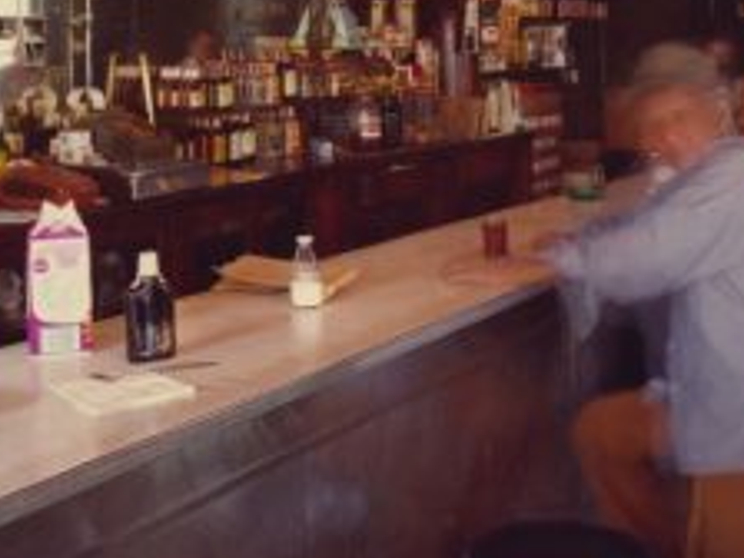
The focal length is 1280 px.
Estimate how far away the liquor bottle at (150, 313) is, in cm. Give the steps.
Endpoints: (147, 249), (151, 363)
Actual size: about 23.1 cm
Size in pixels = sqrt((151 - 147)^2 + (363 - 249)^2) = 114 px
Depth = focal length * actual size / size in pixels = 1280 * 23.1 / 114 = 259.4 cm
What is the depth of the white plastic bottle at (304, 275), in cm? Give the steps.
Endpoints: (307, 233), (307, 309)
Actual size: about 18.3 cm
Size in pixels = 309 - 233 = 76 px
Depth = focal length * actual size / size in pixels = 1280 * 18.3 / 76 = 308.2 cm
